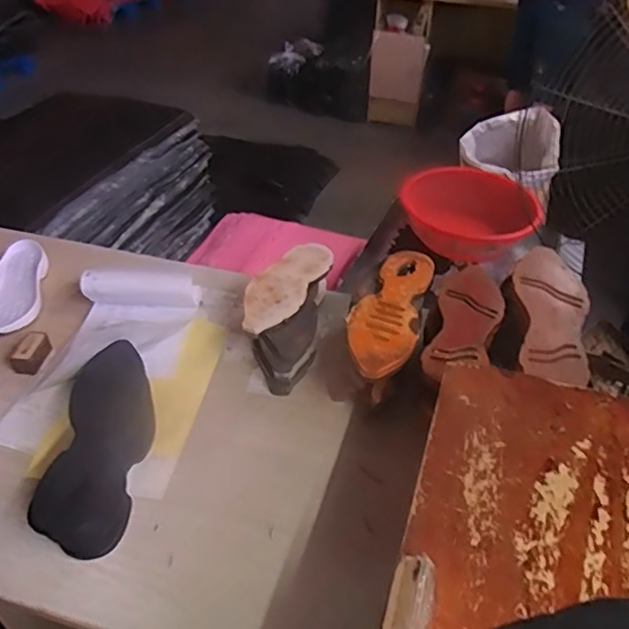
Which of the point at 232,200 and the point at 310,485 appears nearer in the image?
the point at 310,485

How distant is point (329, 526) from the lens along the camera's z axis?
75.8 centimetres

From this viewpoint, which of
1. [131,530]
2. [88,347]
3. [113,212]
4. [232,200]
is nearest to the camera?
[131,530]

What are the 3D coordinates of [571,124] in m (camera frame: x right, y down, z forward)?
(0.997, -0.737, 2.261)

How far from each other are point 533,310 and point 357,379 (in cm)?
28.0

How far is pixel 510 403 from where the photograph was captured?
0.661 meters

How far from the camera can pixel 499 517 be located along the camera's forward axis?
22.22 inches

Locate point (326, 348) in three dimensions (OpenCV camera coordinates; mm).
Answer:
(20, 58, 1004)

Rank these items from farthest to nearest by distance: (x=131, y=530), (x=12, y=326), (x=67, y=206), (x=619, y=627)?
1. (x=67, y=206)
2. (x=12, y=326)
3. (x=131, y=530)
4. (x=619, y=627)

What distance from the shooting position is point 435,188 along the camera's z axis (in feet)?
5.529

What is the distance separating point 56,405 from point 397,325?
1.720 feet

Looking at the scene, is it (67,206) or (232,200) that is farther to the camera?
(232,200)

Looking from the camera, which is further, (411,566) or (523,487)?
(523,487)

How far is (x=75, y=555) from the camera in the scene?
685mm

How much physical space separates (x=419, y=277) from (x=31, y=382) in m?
0.656

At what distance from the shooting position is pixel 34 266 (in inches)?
43.33

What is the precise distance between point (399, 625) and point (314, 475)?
0.360 meters

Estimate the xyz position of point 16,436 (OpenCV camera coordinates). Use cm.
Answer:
(-43.1, 17.7, 84.5)

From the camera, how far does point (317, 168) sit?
235.5 cm

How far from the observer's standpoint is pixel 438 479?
59.4 centimetres

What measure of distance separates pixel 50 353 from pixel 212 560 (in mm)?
464

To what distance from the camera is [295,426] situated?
0.887m

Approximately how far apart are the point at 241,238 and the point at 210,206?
0.681 feet
